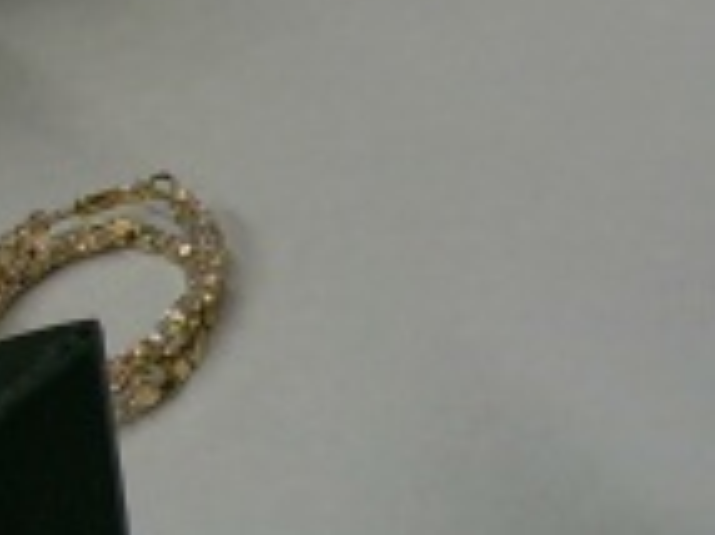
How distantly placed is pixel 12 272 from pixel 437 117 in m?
0.074

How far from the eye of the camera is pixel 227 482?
0.496 ft

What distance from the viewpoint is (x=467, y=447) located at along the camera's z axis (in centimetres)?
14.2

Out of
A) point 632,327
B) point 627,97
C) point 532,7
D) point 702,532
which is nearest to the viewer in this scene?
point 702,532

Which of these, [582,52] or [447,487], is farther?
[582,52]

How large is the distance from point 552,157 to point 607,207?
0.015 m

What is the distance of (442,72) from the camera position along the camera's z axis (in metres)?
0.192

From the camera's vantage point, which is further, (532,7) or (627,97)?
(532,7)

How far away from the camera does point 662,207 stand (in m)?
0.156

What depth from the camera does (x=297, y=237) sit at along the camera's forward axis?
0.177 metres

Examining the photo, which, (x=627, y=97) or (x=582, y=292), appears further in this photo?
(x=627, y=97)

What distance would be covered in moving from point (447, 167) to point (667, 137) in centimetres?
3.6

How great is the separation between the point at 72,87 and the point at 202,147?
40mm

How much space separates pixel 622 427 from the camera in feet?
0.445

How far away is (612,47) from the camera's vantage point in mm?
182

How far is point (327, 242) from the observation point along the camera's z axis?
0.174 m

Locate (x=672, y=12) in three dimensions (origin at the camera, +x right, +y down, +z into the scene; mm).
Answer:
(55, -45, 184)

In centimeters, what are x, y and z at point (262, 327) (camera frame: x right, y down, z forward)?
(-1.3, 0.9, 16.7)

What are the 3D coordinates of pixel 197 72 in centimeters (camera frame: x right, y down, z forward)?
(-2.9, -3.7, 21.5)

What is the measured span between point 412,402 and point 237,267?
0.140ft

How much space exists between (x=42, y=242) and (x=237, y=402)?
0.051m

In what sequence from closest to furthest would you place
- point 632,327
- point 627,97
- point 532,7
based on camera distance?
point 632,327
point 627,97
point 532,7

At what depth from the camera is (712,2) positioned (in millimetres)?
182
